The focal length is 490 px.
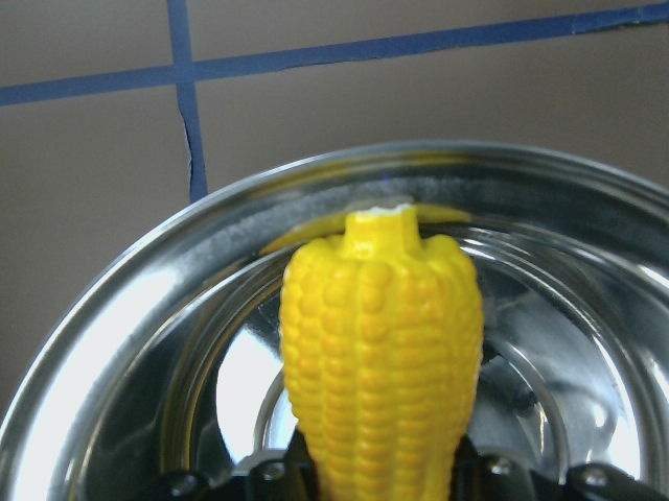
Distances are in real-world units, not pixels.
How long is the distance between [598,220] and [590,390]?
0.087 metres

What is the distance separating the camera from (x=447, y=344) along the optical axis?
11.3 cm

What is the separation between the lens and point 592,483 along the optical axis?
0.338 feet

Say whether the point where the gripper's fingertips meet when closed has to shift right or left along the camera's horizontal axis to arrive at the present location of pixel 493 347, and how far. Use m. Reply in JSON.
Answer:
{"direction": "right", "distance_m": 0.055}

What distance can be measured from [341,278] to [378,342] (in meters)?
0.017

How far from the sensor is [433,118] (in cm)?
24.0

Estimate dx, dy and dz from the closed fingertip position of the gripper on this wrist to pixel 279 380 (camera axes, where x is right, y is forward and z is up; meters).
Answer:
(-0.037, 0.053, 0.001)

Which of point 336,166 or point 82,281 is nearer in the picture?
point 336,166

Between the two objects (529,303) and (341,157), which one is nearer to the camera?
(341,157)

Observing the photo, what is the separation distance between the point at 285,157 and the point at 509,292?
0.412ft

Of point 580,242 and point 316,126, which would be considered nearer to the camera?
point 580,242

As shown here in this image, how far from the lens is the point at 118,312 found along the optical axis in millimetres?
129

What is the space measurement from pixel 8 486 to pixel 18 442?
0.52 inches

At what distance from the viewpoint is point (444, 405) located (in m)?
0.117

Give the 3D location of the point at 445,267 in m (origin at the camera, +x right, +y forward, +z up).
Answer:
(0.026, 0.116, -0.004)

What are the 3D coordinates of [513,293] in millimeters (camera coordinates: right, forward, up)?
(69, 189, -17)

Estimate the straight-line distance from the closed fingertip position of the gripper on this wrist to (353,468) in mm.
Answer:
40

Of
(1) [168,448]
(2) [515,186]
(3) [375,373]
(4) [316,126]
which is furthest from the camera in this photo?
(4) [316,126]

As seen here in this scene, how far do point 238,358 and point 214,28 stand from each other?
0.535 ft

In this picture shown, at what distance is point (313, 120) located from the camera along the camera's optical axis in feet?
0.798

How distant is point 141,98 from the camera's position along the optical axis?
247mm

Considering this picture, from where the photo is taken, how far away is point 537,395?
0.203m

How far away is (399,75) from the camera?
0.784ft

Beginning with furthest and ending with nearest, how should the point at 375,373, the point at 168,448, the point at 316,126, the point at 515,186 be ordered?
the point at 316,126
the point at 168,448
the point at 515,186
the point at 375,373

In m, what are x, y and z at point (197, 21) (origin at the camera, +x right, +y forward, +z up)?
(-0.070, 0.242, 0.115)

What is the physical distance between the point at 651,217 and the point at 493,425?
0.117 metres

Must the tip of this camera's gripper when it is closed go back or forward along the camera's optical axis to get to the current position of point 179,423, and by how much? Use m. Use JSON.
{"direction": "forward", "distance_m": 0.022}
